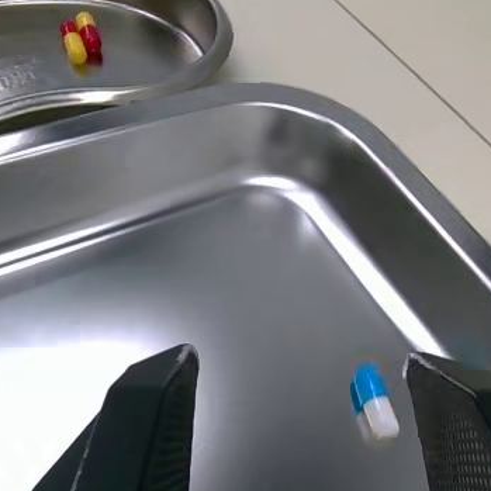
Question: Drag the red-yellow capsule at (78, 54) horizontally toward the nearest side edge of the frame. Which of its sides is at the front, left or right?
1. right 2. left
Answer: 2

Question: Imagine looking back at the camera from the far side of the scene. Would the red-yellow capsule at (78, 54) be on your right or left compared to the blue-white capsule at (377, 422)?
1. right 2. left
Answer: 1

Question: Cropping slivers off the image's lower edge, which object is lost sooner, the blue-white capsule at (377, 422) or the red-yellow capsule at (78, 54)?
1. the blue-white capsule 2. the red-yellow capsule
Answer: 1

